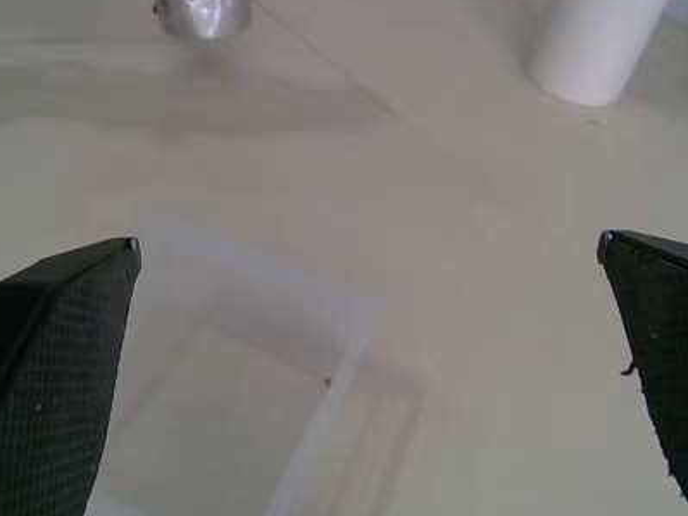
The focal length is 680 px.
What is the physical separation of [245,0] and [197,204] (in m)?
0.119

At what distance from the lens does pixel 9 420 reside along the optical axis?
6.3cm

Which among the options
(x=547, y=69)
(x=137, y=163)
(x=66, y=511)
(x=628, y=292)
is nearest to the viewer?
(x=66, y=511)

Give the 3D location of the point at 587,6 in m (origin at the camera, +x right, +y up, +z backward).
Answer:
(0.174, 0.181, -0.479)

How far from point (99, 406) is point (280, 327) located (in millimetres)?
223

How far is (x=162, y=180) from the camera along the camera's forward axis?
0.366 meters

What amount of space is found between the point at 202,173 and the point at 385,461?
0.188 metres

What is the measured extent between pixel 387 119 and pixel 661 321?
380mm

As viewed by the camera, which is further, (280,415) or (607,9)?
(607,9)

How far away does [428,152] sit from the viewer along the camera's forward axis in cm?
43.7

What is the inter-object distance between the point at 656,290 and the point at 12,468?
7.8 centimetres

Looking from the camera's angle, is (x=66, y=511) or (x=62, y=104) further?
(x=62, y=104)

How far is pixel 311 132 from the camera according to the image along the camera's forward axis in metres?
0.427

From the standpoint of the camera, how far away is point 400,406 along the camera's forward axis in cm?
29.4

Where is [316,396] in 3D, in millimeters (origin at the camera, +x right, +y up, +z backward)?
(-12, -56, -289)

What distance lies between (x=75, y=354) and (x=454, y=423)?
237mm

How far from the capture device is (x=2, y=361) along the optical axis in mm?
64

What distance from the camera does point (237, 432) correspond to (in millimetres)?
270

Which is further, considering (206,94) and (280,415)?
(206,94)

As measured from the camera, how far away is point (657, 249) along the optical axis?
9.1cm

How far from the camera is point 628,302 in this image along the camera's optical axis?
9.9 centimetres

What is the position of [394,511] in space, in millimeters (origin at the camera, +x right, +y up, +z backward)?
(18, -93, -262)

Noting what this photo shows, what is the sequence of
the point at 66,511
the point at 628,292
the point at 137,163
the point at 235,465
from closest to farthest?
the point at 66,511 < the point at 628,292 < the point at 235,465 < the point at 137,163
